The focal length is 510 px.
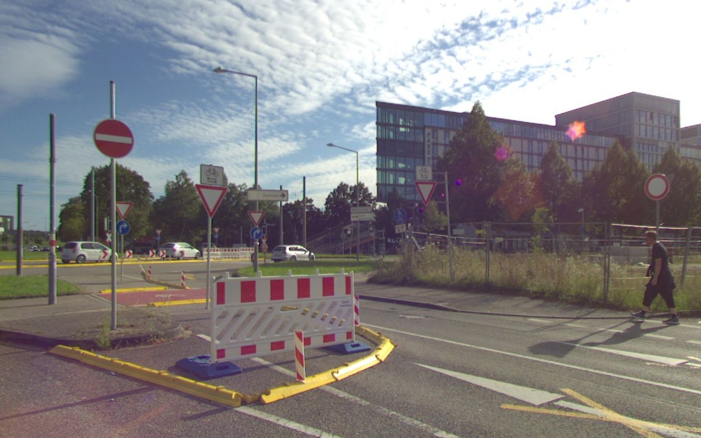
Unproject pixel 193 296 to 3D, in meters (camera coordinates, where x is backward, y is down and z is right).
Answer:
(-14.99, 2.18, -4.52)

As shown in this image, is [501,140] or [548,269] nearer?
[548,269]

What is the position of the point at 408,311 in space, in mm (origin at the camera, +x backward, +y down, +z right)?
(-11397, 2014, 1323)

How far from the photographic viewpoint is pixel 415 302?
12693mm

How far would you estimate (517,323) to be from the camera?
31.2 ft

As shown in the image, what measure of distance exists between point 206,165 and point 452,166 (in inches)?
1447

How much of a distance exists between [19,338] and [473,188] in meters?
40.0

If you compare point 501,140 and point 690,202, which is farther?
point 690,202

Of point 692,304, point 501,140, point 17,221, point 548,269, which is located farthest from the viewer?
point 501,140

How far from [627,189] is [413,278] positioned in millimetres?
46595

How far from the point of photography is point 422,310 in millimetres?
11595

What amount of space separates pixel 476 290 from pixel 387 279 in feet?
13.9

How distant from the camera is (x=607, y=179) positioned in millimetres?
56107

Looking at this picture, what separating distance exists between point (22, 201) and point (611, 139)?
2272 inches

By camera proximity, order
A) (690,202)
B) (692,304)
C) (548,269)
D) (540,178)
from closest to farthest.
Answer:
(692,304) → (548,269) → (540,178) → (690,202)

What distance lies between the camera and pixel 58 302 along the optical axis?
43.9 feet

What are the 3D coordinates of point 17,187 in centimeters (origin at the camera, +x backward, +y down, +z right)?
(-2155, -121, -1350)

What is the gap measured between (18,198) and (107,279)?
15.1 ft

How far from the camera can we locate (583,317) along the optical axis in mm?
10289

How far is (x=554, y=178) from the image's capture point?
5161 centimetres

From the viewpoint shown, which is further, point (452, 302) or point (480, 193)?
point (480, 193)

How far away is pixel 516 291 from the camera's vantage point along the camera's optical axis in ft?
44.6

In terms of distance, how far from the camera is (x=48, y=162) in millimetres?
13042
